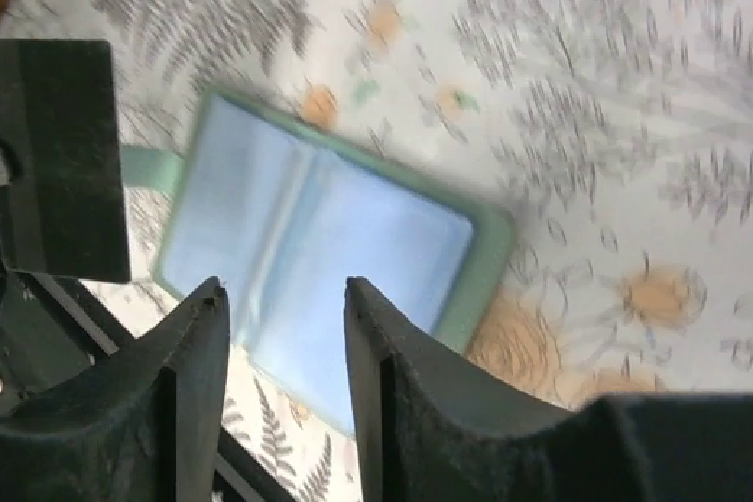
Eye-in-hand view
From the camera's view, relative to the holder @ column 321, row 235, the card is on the left.
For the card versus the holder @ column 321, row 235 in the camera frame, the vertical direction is up.
